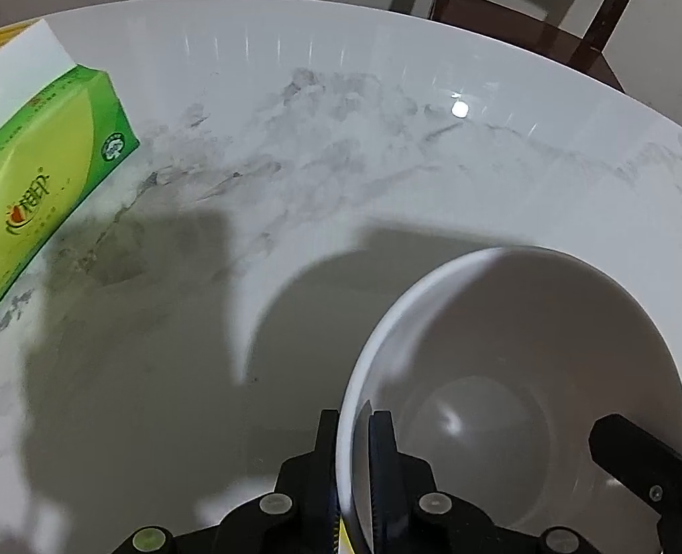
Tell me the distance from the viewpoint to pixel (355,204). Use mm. about 197 millimeters
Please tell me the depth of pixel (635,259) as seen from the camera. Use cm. about 20.5 centimeters
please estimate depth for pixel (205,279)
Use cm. about 17.3 centimeters
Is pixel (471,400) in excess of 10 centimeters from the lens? yes
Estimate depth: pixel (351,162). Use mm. about 208 millimeters
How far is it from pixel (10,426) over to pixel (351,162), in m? about 0.213 meters
